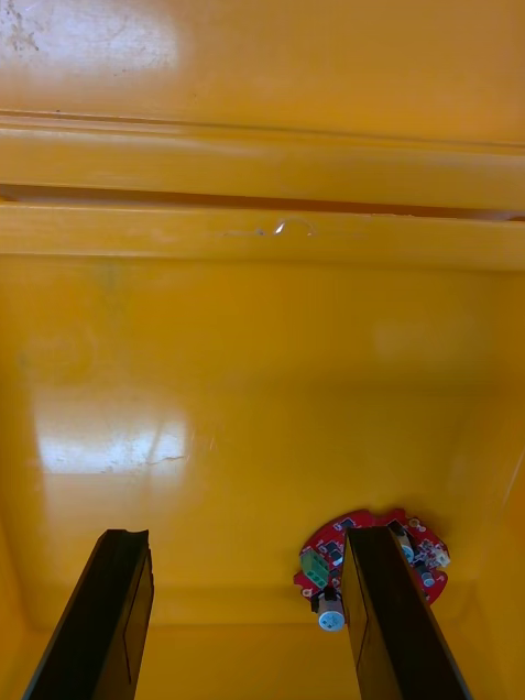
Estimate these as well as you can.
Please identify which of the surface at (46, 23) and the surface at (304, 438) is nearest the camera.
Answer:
The surface at (46, 23).
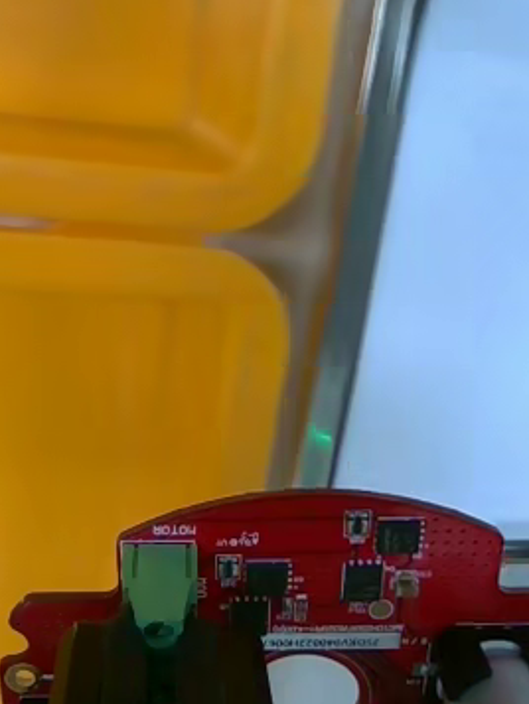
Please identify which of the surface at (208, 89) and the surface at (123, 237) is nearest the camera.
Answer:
The surface at (123, 237).
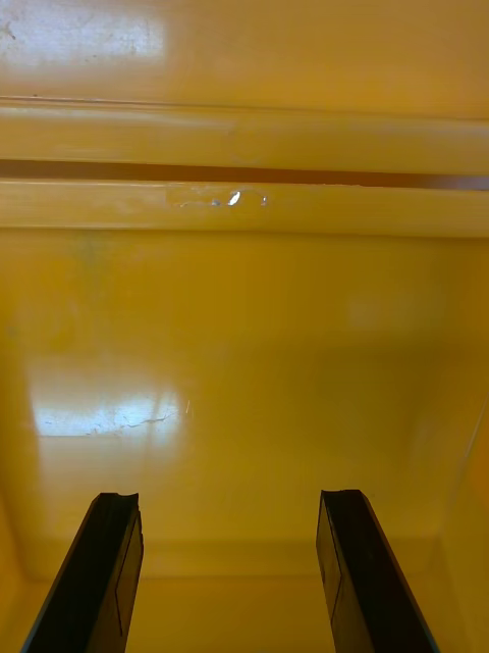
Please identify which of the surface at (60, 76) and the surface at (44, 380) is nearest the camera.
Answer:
The surface at (60, 76).
